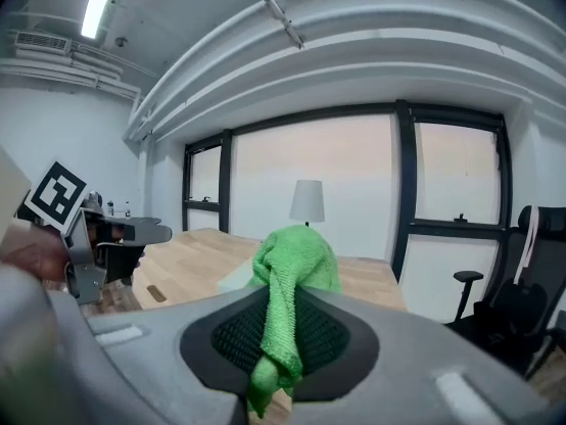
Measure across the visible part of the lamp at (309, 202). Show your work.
Physical size ≈ 12.4 cm
Edge pixels: (292, 202), (323, 202)
Size in pixels = 323 - 292 = 31 px
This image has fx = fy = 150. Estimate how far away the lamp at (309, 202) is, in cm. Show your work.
Depth = focal length × physical size / size in pixels = 150 × 12.4 / 31 = 60.0 cm
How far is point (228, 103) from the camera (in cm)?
117.2
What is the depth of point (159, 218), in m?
1.994
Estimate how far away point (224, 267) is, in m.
0.596
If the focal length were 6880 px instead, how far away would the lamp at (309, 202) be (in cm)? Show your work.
Depth = focal length × physical size / size in pixels = 6880 × 12.4 / 31 = 2752.0 cm
